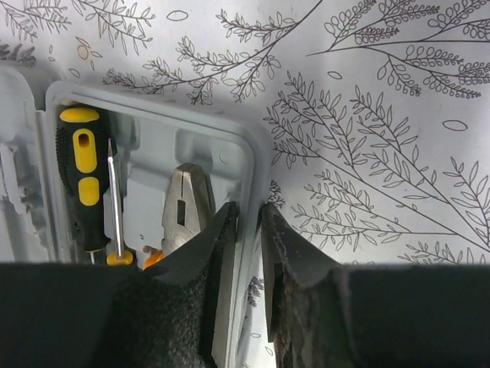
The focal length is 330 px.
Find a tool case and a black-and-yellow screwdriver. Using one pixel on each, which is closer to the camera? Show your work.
Tool case: pixel (24, 226), depth: about 22.8 cm
Black-and-yellow screwdriver: pixel (83, 129), depth: about 15.9 cm
Compare the depths: 15.9 < 22.8
Closer: black-and-yellow screwdriver
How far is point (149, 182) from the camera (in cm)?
16.5
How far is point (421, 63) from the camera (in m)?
0.12
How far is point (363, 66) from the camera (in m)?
0.12
